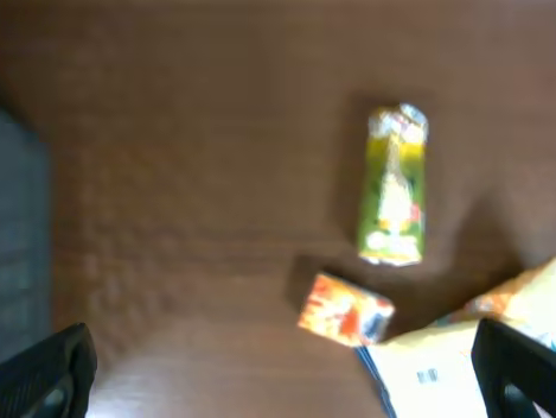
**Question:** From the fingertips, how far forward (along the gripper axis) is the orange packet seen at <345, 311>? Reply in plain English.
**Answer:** 20.3 cm.

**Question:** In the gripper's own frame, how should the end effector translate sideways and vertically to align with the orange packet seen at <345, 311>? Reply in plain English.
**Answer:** Move 5.4 cm to the right and 17.0 cm down.

